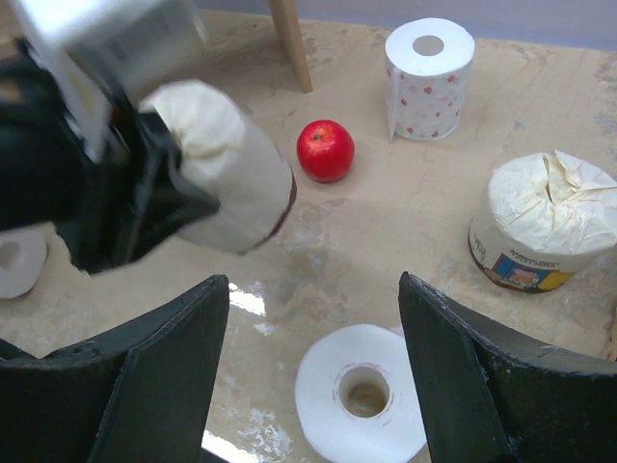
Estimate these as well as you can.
Calculate the distance from the surface at <565, 328> to the surface at <118, 132>. Give it in cm. Answer: 44.3
Is the surface at <84, 355> at less than 10 cm from the camera? Answer yes or no. Answer: yes
how far the surface at <115, 345> from the surface at <259, 399>
Give it in cm. Answer: 36.9
Of the two, the surface at <118, 132> and the surface at <259, 399>, which is closest to the camera? Answer: surface at <118, 132>
Tell me the distance between the camera and the surface at <115, 345>. Give it in cm. Answer: 7.9
Measure how far the surface at <289, 95> and the surface at <147, 423> are from each other. Give it in cm. Answer: 61.1
